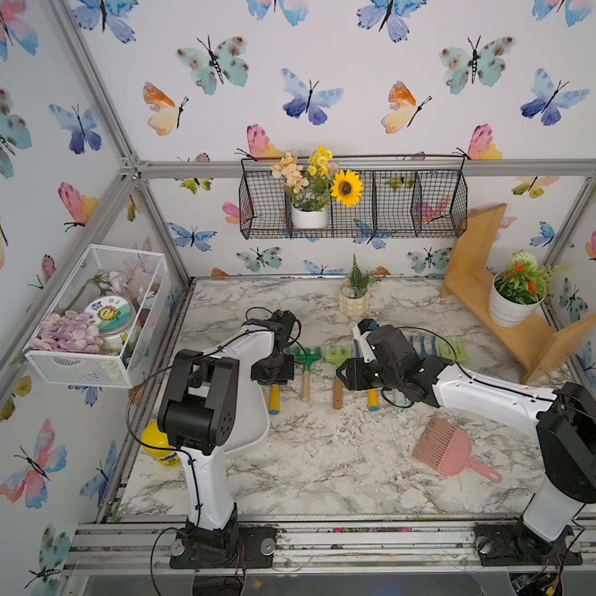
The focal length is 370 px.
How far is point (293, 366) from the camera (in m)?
0.906
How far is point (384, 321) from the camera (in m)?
1.129
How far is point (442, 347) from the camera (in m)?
1.063
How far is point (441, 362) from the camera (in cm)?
65.0
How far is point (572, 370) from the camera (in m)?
1.037
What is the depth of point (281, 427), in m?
0.918
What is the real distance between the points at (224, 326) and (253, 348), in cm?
49.5
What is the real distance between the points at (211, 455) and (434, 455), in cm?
52.8
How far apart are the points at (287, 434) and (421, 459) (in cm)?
32.4
